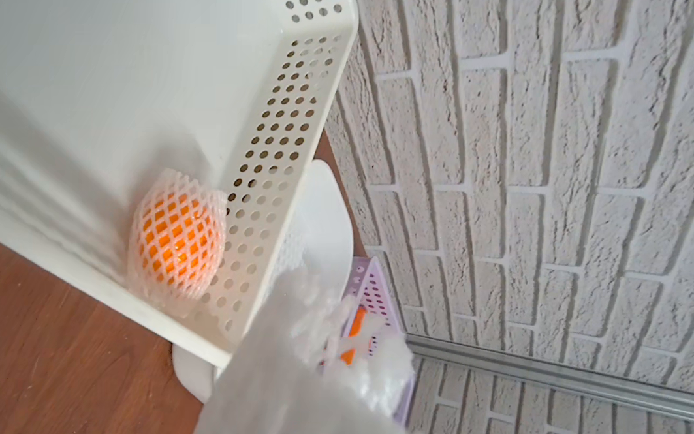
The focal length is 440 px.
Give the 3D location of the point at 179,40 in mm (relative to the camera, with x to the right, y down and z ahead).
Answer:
(-134, -131, 336)

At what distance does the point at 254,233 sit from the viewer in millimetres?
346

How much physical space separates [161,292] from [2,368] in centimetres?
10.1

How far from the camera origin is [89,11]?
26.3cm

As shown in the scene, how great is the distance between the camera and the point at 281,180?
368 mm

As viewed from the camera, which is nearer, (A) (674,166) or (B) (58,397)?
(B) (58,397)

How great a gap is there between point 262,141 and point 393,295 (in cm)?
53.8

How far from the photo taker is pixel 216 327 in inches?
11.97

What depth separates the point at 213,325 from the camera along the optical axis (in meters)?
0.305

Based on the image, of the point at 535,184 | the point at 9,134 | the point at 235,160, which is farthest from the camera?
the point at 535,184

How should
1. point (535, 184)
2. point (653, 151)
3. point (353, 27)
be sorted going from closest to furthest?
1. point (353, 27)
2. point (653, 151)
3. point (535, 184)

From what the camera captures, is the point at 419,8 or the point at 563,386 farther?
the point at 563,386

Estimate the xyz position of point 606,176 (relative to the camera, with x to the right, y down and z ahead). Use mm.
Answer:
(282, -40, 558)

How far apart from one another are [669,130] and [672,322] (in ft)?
1.030

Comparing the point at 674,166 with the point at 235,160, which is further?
the point at 674,166

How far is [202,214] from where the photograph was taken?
29.8 cm

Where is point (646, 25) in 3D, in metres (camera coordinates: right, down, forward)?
(0.249, -0.152, 0.439)

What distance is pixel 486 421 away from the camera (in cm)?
83.7

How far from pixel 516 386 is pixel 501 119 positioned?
20.56 inches

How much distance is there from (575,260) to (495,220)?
11.7 centimetres

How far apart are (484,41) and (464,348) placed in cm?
58.8

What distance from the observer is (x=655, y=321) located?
2.297ft

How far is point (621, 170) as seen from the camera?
545mm
